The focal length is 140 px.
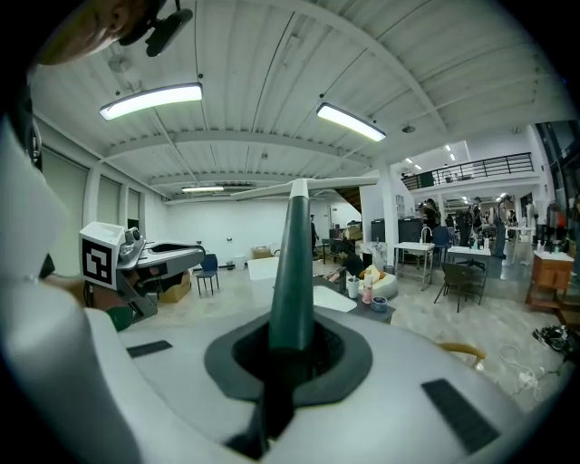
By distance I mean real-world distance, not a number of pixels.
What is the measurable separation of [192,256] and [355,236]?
4.476 meters

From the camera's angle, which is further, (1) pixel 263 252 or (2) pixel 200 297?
(1) pixel 263 252

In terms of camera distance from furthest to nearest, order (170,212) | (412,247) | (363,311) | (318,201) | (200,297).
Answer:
(318,201)
(170,212)
(200,297)
(412,247)
(363,311)

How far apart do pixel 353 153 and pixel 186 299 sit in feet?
16.357

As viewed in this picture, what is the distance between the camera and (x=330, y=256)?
5225mm

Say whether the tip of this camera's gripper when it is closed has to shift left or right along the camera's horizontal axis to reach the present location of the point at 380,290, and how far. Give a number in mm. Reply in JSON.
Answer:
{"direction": "right", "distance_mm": 1424}

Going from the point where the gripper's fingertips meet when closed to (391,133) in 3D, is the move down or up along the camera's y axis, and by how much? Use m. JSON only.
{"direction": "up", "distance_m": 1.972}

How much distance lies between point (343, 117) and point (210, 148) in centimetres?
242.0

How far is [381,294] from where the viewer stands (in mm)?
1882

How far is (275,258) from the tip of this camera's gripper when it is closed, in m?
3.374

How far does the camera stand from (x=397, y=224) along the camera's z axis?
8.994 feet

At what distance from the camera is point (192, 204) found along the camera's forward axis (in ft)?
14.374

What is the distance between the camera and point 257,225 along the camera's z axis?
17.148 ft

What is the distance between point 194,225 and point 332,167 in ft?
16.498

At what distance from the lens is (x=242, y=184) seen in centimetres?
444.2

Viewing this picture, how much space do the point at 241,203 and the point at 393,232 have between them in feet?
16.318

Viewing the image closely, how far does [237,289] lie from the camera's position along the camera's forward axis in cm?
295.7

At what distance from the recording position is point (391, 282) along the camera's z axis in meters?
1.958

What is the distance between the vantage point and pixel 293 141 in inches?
88.53

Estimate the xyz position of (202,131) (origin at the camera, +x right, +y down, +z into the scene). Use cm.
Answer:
(-143.1, -165.0, 166.8)

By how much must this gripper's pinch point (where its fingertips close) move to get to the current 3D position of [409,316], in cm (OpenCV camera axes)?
(166.4, 111.0, 129.1)

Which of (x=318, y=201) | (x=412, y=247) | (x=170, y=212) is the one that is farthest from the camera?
(x=318, y=201)

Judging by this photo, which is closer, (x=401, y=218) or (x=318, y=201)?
(x=401, y=218)

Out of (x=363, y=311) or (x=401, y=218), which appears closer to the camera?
(x=363, y=311)

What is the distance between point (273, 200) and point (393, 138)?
4444mm

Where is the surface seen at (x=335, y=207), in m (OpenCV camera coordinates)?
(1.997, -1.230, 5.957)

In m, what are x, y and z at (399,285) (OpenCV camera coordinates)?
(2.235, 1.073, 2.317)
